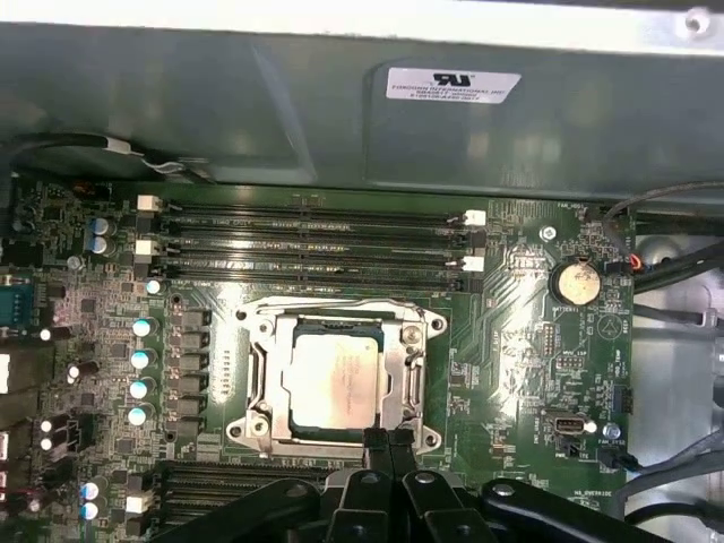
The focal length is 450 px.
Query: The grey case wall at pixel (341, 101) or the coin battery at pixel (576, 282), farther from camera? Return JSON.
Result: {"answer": "coin battery"}
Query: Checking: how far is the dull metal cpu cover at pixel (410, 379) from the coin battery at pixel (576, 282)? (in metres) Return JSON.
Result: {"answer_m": 0.091}
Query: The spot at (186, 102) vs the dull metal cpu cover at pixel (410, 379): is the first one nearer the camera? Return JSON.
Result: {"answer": true}
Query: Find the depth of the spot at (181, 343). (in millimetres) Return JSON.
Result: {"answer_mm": 208}
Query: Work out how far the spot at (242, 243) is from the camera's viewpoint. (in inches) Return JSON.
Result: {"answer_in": 8.5}
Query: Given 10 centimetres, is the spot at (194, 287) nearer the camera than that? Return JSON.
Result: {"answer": false}
